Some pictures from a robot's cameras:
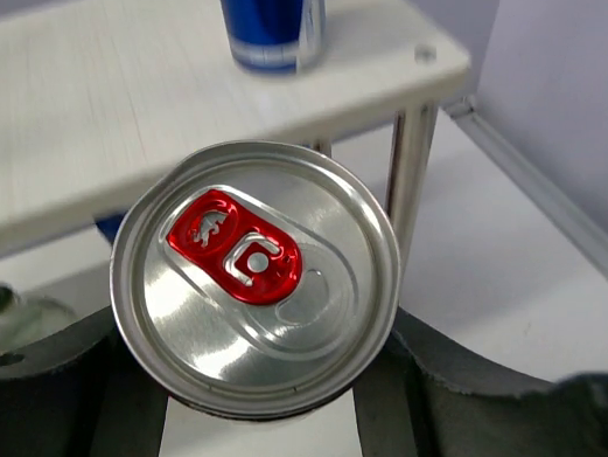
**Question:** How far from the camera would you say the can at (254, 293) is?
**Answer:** 8.7 cm.

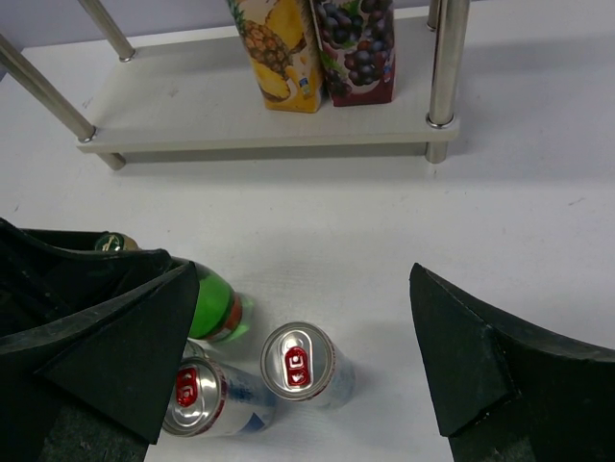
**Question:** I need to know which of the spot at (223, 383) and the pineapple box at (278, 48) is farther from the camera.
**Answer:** The pineapple box at (278, 48).

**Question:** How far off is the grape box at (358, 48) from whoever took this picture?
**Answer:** 36.8 cm.

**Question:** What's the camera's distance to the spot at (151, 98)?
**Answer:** 52.4 cm.

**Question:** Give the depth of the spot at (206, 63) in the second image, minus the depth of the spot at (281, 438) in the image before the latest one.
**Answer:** 7.7 cm.

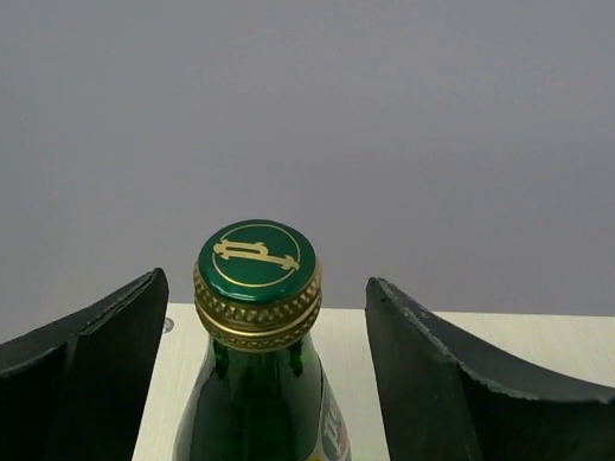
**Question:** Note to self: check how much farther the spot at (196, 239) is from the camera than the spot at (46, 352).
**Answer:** 37.5 cm.

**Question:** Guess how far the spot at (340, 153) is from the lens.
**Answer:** 39.2 cm.

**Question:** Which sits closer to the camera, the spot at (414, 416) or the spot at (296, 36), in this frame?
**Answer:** The spot at (414, 416).

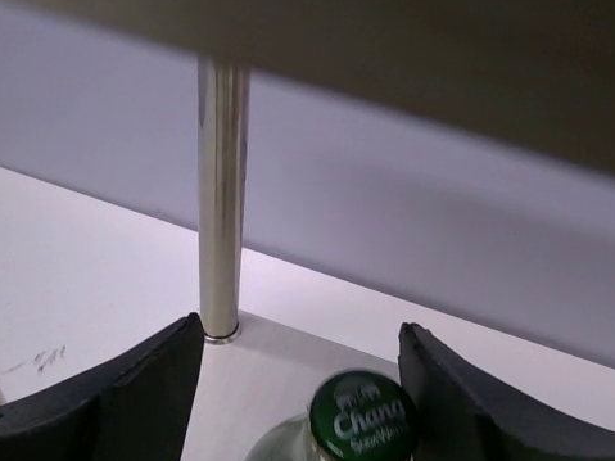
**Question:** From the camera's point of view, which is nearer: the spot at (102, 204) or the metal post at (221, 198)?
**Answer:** The metal post at (221, 198).

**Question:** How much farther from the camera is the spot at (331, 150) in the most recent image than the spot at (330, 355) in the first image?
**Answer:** 30.5 cm.

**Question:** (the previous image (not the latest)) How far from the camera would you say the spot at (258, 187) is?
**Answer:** 41.5 cm.

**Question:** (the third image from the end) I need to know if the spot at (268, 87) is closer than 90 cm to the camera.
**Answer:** Yes.

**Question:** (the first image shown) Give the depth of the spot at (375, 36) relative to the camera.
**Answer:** 25.8 cm.

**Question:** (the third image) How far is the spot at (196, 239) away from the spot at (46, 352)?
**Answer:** 38.1 cm.

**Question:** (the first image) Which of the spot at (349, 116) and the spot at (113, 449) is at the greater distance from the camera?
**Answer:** The spot at (349, 116).

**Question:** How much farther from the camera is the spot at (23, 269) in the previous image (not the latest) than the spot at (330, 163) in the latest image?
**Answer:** 8.5 cm.

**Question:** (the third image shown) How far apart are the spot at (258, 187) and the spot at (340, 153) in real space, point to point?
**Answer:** 8.0 cm.

